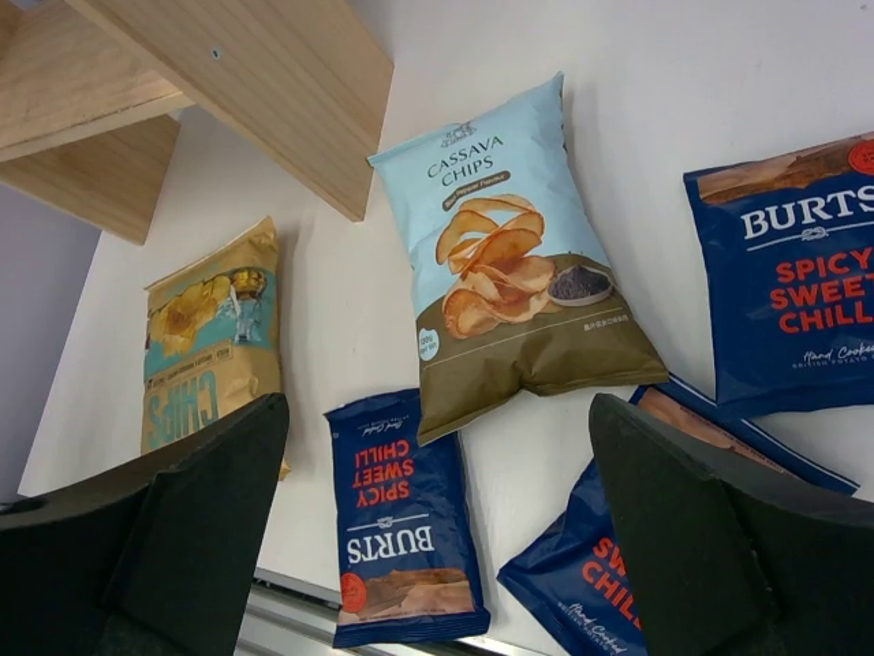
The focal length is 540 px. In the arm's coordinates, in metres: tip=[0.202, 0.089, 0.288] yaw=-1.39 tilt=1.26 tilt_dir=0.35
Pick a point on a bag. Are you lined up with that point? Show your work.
Bag: at (520, 306)
Going straight down, the gripper lands at: (621, 478)
Offset right in the image ≈ -0.043 m
Offset up in the image ≈ 0.115 m
Image right, in the arm's axes = (cos(yaw), sin(yaw)) = (cos(-1.39), sin(-1.39)) = (0.180, -0.984)
Image up, in the arm's axes = (-sin(yaw), cos(yaw)) = (0.984, 0.180)
Move = offset right × image right + offset up × image up = -0.043 × (0.180, -0.984) + 0.115 × (0.984, 0.180) = (0.105, 0.063) m
Target = tip + move = (0.202, 0.089) + (0.105, 0.063) = (0.307, 0.152) m
Distance to move = √(0.105² + 0.063²) = 0.122 m
Lined up (within 0.02 m)? 0.122 ≥ 0.02, so no
